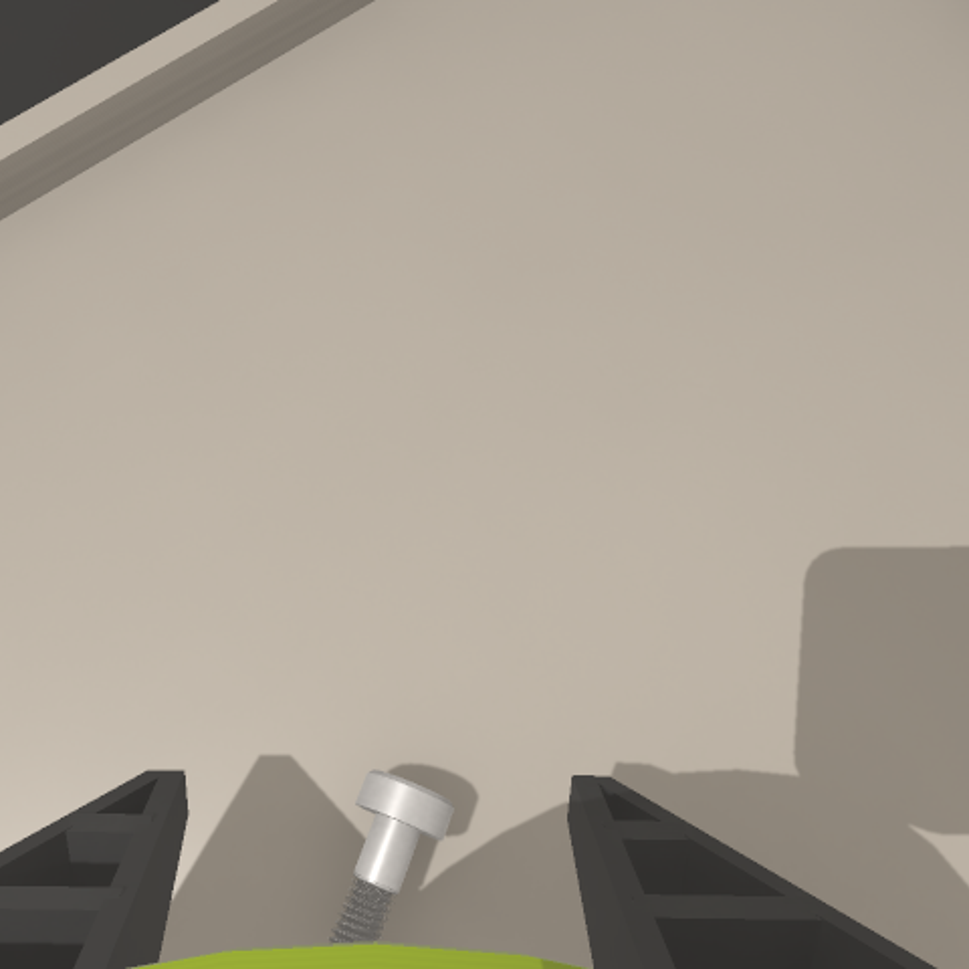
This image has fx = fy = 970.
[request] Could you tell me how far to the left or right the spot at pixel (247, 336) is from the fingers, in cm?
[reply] Something like 2.1 centimeters to the left.
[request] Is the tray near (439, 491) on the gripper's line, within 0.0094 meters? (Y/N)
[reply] N.
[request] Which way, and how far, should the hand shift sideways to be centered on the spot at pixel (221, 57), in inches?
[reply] Around 1.1 inches to the left.
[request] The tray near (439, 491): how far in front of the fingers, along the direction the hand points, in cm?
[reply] 4.2 centimeters ahead.
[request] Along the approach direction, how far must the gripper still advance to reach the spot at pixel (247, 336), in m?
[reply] It's 0.065 meters.
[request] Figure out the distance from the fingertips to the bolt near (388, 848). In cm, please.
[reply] Distance is 0.9 centimeters.
